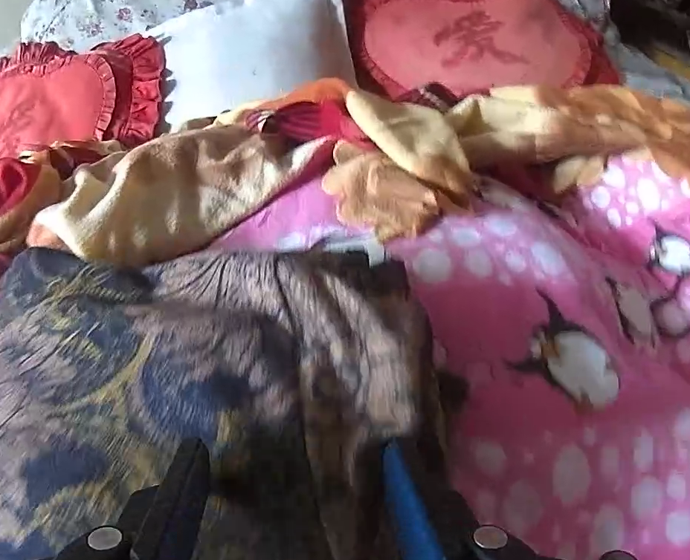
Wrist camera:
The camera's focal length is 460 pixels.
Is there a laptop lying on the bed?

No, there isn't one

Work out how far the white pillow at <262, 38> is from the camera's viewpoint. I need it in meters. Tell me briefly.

About 0.574 meters.

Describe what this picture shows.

A two-jawed gripper reaches toward a dark patterned cloth on a bed with a pink penguin blanket, a rumpled yellow and orange blanket, a white pillow and red frilled cushions.

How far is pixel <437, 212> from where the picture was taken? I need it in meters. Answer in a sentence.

I'd estimate 0.248 meters.

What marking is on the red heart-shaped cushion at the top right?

A dark red Chinese character

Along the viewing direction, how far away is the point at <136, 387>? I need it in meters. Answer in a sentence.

It's about 0.146 meters away.

